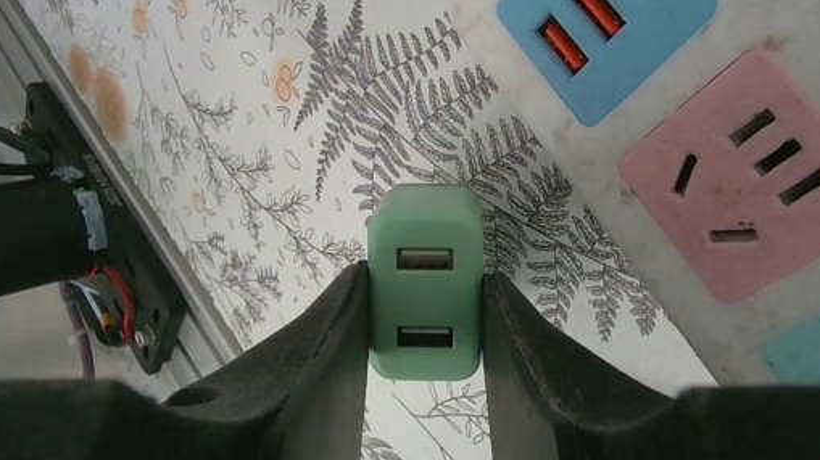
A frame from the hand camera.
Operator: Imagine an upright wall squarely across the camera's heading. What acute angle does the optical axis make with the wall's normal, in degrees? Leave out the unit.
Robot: 44
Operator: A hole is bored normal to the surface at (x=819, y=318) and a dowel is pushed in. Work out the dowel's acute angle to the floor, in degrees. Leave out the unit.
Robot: 89
